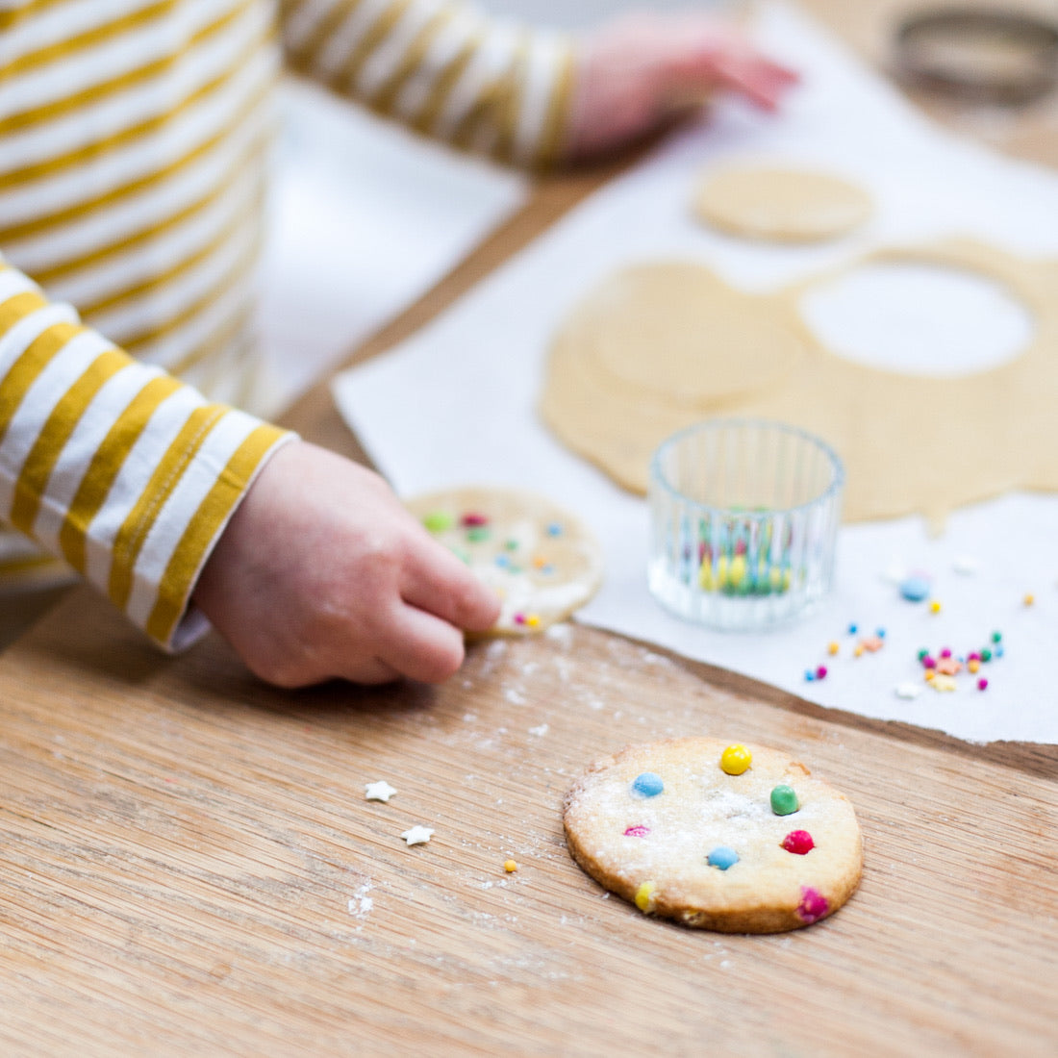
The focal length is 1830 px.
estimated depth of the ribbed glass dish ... 53.4 cm
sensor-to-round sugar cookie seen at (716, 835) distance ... 46.9 cm
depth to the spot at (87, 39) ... 64.3 cm
